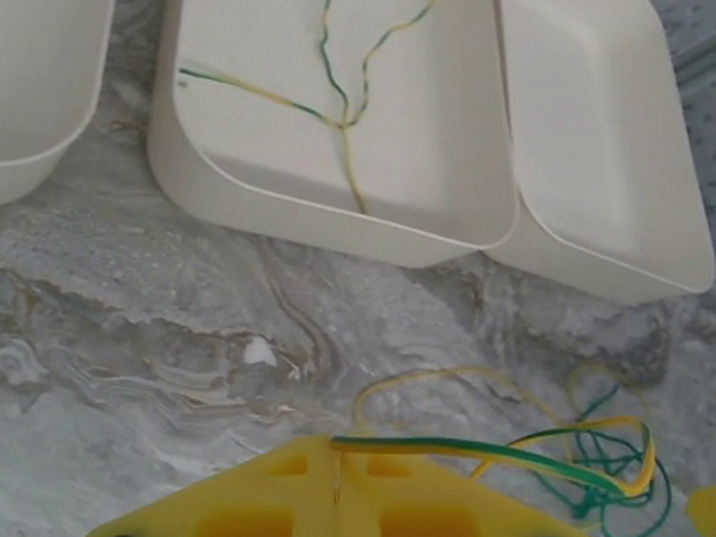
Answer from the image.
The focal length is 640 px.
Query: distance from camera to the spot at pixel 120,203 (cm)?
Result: 37 centimetres
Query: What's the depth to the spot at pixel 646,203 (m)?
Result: 0.65 metres
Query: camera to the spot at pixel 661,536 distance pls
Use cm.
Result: 55 centimetres
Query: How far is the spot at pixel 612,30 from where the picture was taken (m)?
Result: 0.72 metres
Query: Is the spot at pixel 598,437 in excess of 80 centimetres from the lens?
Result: no
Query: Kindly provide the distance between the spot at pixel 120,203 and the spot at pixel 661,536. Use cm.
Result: 51 centimetres
